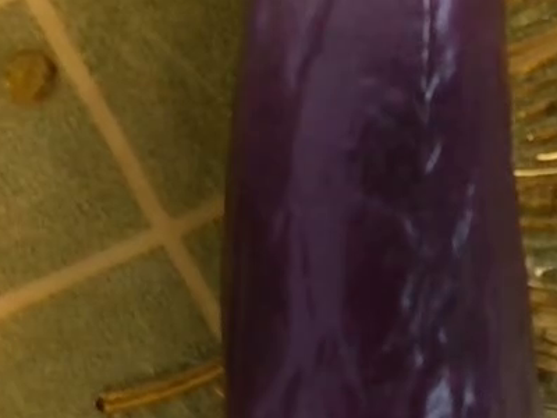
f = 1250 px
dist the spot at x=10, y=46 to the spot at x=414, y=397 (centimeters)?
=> 7.4 centimeters
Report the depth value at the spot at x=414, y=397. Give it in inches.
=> 5.8 inches
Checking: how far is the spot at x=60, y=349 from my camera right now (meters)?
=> 0.188 meters
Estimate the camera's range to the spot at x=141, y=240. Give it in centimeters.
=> 18.4 centimeters
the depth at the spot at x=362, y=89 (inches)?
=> 5.8 inches
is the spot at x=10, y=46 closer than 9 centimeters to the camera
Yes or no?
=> no
